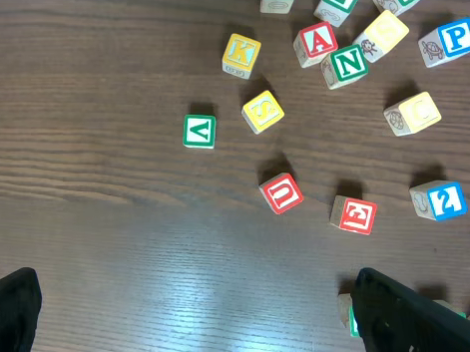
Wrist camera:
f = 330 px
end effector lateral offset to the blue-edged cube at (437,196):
right by 0.227 metres
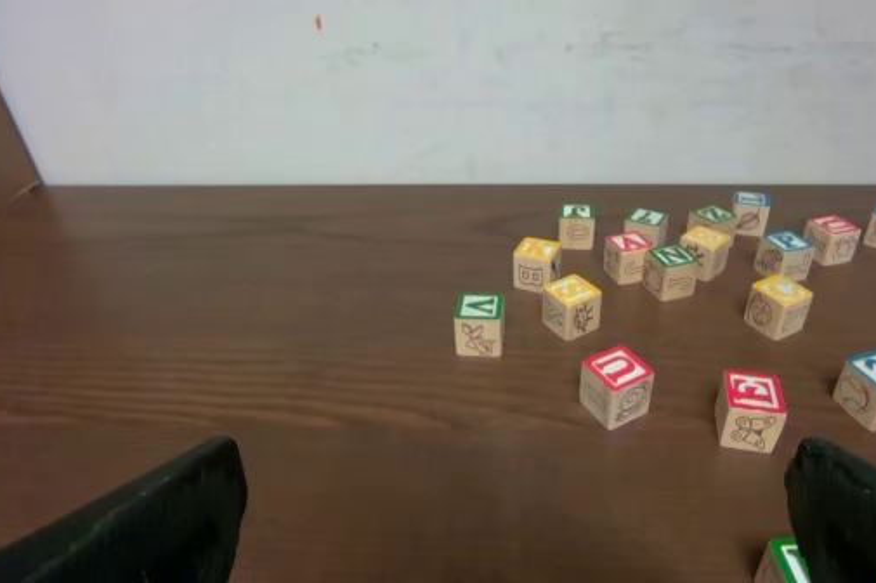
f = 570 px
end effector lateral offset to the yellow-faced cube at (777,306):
right by 0.177 metres
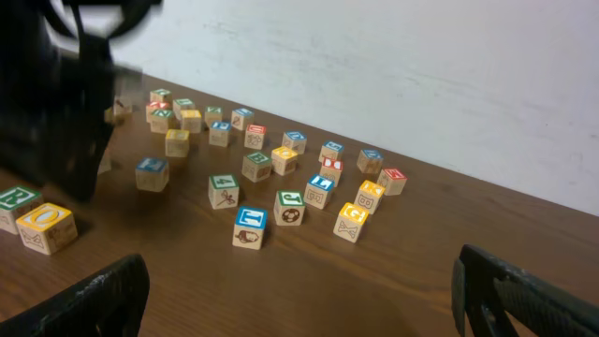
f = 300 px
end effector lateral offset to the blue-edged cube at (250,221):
left by 0.049 metres
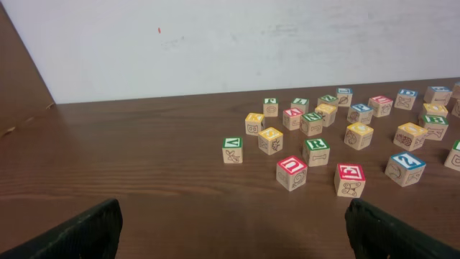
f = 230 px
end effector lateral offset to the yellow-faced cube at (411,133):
right by 0.272 metres
